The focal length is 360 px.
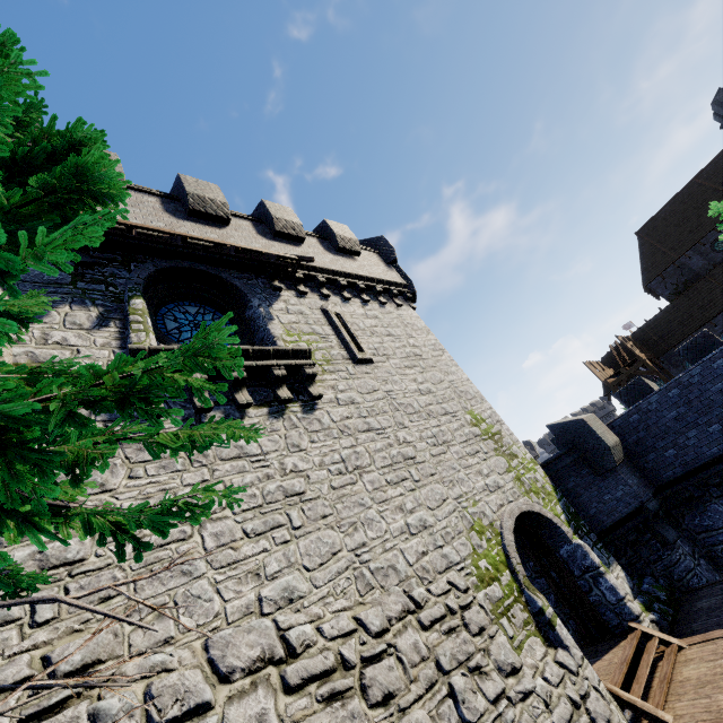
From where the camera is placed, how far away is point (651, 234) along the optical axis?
36781 mm

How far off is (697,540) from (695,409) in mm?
4646

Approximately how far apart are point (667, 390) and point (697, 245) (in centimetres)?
3037

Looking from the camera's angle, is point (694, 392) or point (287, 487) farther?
point (694, 392)

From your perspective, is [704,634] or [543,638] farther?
[704,634]

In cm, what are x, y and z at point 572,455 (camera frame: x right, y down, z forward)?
(740, 331, 1270)

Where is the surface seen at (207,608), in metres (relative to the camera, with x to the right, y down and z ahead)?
(-2.19, 3.51, 5.14)

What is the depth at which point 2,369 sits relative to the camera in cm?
308

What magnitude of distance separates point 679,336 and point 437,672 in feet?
123

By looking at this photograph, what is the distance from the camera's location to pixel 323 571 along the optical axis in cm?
633

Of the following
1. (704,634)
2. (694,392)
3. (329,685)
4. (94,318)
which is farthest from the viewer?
(694,392)

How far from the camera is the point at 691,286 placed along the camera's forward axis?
105 feet

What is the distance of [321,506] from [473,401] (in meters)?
8.02

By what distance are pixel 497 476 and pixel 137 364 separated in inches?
437

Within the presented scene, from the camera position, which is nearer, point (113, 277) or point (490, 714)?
point (490, 714)

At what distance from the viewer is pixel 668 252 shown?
34344 millimetres

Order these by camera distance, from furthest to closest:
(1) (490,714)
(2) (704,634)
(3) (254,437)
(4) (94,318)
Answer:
(2) (704,634)
(4) (94,318)
(1) (490,714)
(3) (254,437)

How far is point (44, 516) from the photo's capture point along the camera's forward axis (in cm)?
226

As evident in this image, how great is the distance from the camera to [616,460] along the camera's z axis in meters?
12.1

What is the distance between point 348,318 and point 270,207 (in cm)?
537

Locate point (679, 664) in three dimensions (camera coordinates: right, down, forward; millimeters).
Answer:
(7086, 6758, 8055)

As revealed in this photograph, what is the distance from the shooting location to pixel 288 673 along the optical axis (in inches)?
183

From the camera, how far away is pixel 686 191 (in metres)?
35.2
